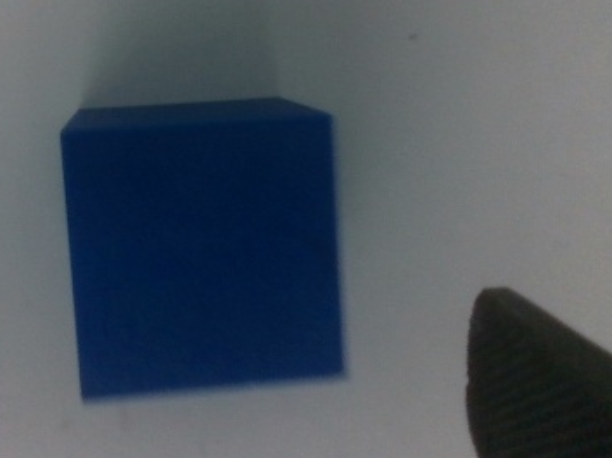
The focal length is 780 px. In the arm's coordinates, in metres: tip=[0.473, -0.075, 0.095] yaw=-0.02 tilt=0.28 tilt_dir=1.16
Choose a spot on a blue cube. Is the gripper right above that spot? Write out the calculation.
Blue cube: at (203, 249)
Spot straight below the gripper: (214, 294)
Error right in the image: about -0.002 m
Error up in the image: about 0.009 m
Image right, in the arm's axes = (cos(yaw), sin(yaw)) = (cos(-0.02), sin(-0.02)) = (1.000, -0.020)
Image up, in the arm's axes = (-sin(yaw), cos(yaw)) = (0.020, 1.000)
Move = error right * image right + error up * image up = -0.002 * (1.000, -0.020) + 0.009 * (0.020, 1.000) = (-0.002, 0.009) m
New position = tip + move = (0.473, -0.075) + (-0.002, 0.009) = (0.471, -0.066) m
Distance to move = sqrt((-0.002)^2 + 0.009^2) = 0.009 m
Lined up (within 0.02 m)? 0.009 < 0.02, so yes
